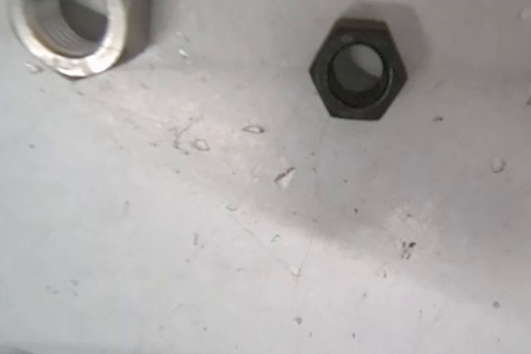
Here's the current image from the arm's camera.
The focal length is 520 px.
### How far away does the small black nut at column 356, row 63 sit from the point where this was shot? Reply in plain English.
The small black nut at column 356, row 63 lies at roughly 11.1cm from the camera.

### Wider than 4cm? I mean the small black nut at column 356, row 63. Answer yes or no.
No.

